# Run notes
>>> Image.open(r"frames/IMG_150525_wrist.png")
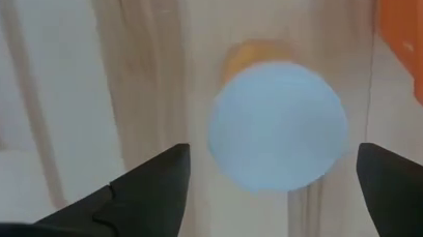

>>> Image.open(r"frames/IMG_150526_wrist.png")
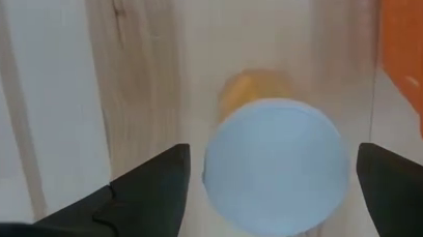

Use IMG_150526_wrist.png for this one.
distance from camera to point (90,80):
16.2 centimetres
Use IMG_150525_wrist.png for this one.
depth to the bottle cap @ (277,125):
10.4 centimetres
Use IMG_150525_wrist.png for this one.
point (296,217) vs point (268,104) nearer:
Point (268,104)
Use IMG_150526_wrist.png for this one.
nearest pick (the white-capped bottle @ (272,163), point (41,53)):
The white-capped bottle @ (272,163)
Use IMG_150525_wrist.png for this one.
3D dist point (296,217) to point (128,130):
10.9 centimetres
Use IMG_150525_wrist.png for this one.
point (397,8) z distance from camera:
12.3 centimetres
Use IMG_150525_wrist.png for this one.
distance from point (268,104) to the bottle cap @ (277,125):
0.7 centimetres
